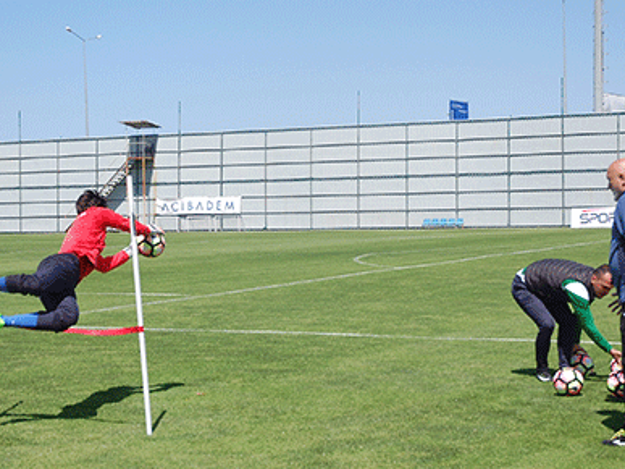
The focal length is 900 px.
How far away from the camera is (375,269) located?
25.5 metres

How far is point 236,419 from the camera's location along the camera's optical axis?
25.6 ft

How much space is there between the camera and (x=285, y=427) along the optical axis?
750 centimetres

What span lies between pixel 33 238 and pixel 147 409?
172ft

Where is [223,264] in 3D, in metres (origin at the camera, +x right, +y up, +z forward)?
(-2.87, -0.97, 28.91)

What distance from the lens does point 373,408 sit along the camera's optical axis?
27.1 ft

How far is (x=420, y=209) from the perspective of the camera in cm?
6960

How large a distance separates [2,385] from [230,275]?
49.6ft

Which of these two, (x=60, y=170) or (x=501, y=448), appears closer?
(x=501, y=448)

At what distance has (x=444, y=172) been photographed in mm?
69353

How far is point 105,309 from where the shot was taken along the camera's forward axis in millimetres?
16868

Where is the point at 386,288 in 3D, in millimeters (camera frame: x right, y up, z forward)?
(1630, -1193, 19984)

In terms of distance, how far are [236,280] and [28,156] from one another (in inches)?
2326

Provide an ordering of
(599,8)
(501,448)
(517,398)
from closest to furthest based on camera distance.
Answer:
(501,448), (517,398), (599,8)

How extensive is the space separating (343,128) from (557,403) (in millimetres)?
63920

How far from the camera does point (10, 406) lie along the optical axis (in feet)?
27.4

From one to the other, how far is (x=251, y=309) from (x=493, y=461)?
10.3 meters

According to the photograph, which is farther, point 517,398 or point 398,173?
point 398,173

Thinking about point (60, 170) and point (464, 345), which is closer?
point (464, 345)

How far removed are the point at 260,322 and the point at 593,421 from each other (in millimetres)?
7552

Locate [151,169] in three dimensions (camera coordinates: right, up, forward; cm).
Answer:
(-1369, 555, 7552)

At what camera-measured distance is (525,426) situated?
25.0 feet

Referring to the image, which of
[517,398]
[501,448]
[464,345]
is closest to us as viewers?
[501,448]
